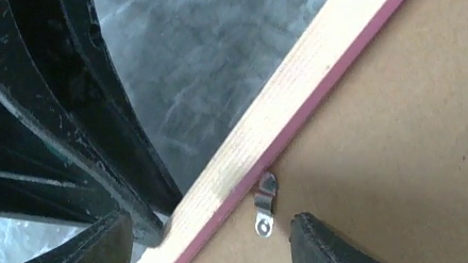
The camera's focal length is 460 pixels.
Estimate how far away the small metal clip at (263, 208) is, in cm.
17.5
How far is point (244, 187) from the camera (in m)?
0.168
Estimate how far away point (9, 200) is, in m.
0.182
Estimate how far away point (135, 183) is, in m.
0.187
